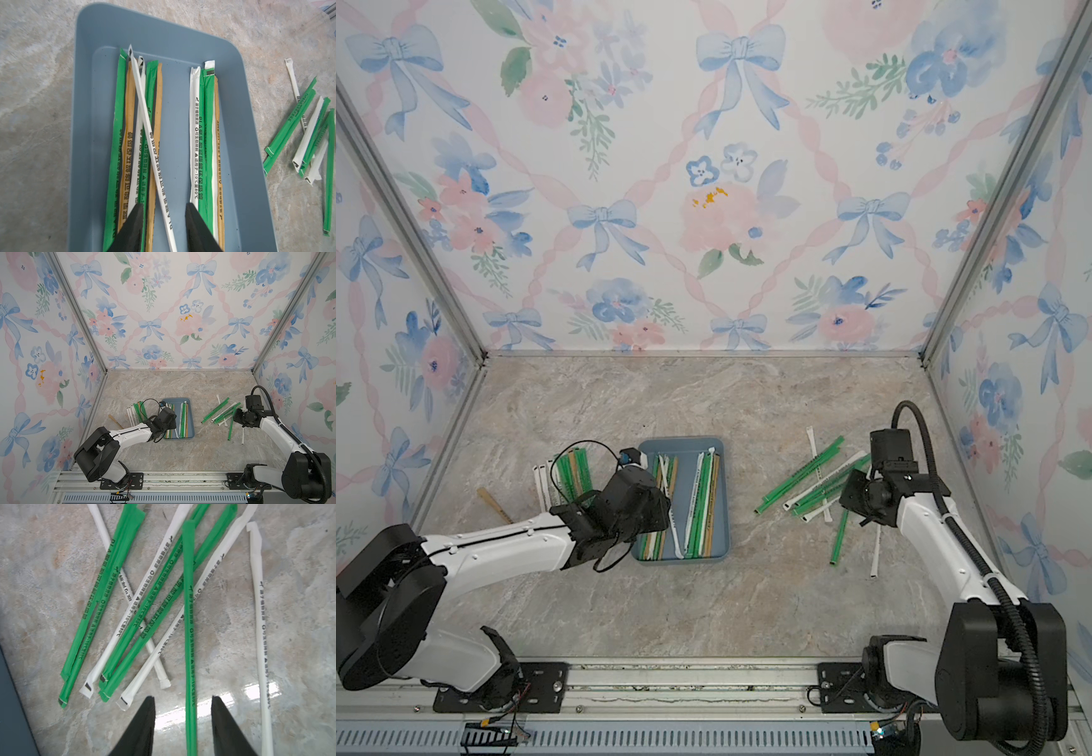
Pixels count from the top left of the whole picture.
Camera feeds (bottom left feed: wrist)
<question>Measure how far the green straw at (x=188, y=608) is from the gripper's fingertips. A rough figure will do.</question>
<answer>0.08 metres</answer>
